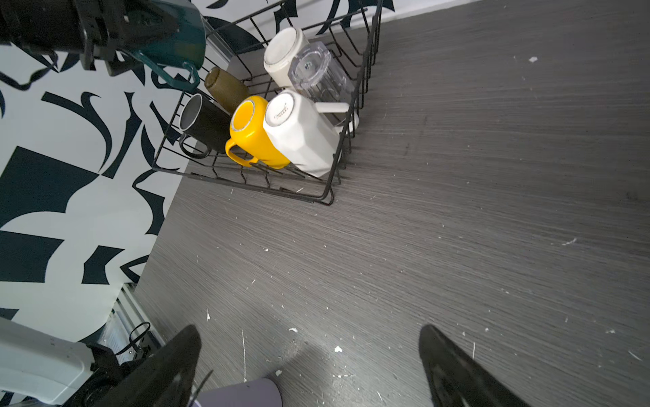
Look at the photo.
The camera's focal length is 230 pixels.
To start with the rightmost of the two items in the image, which should the arm pick up, the green mug at <179, 51> or the white mug at <303, 136>?
Answer:
The white mug.
If you index the photo as a matrix with rows counted from the top, does the green mug at <179, 51> sit in a later row than the yellow mug at <249, 136>?
Answer:
No.
If I tell someone to run a cable straight from the camera to one object, which needs less cable, the white mug at <303, 136> or the black mug at <204, 123>?
Answer:
The white mug.
